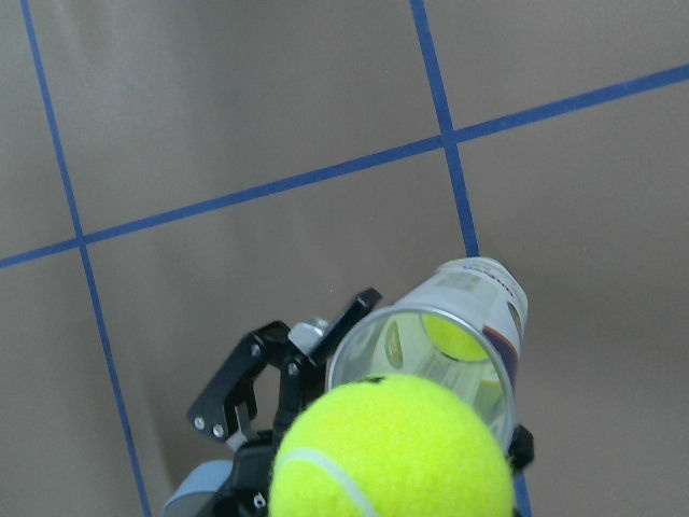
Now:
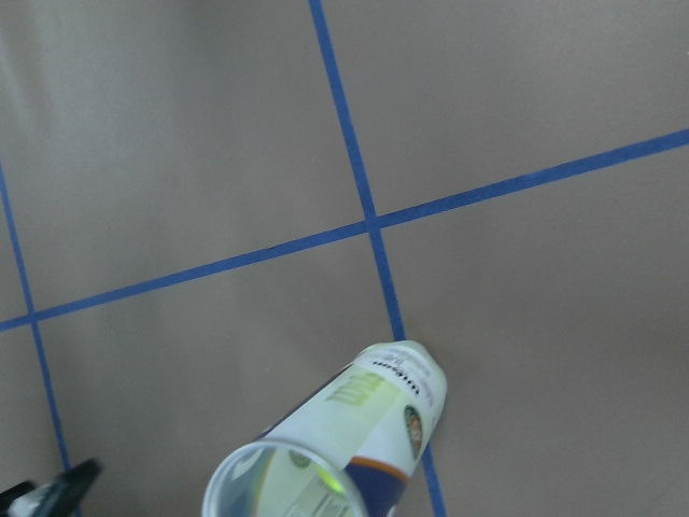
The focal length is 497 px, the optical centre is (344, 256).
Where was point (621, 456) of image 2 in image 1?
out of view
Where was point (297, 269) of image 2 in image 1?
[366, 187]
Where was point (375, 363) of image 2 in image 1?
[465, 267]
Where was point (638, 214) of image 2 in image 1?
out of view
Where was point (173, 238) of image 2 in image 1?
[233, 157]
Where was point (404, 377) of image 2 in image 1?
[497, 280]
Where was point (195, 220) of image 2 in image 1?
[257, 137]
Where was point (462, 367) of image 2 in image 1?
[537, 284]
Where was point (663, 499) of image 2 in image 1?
out of view
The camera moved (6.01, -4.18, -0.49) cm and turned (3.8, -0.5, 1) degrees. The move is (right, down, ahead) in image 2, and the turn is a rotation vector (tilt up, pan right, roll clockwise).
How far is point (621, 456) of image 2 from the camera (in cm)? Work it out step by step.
Match in image 1: out of view, so can't triangulate
Depth by eye ≈ 34.5 cm
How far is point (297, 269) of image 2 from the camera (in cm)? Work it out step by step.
Match in image 1: (366, 187)
Lens distortion: small
Corrected for the turn = (366, 187) rotated by (-3.8, 0.5, -1) degrees = (369, 220)
Parallax in x = 369 - 297 = 72 px
Pixels from centre = 369 - 344 = 25 px
Depth = (focal length * move right - pixels from centre * move ahead) / parallax = (497 * 6.01 - 25 * (-0.49)) / 72 = (2986.97 - (-12.25)) / 72 = 2999.22 / 72 = 41.7 cm
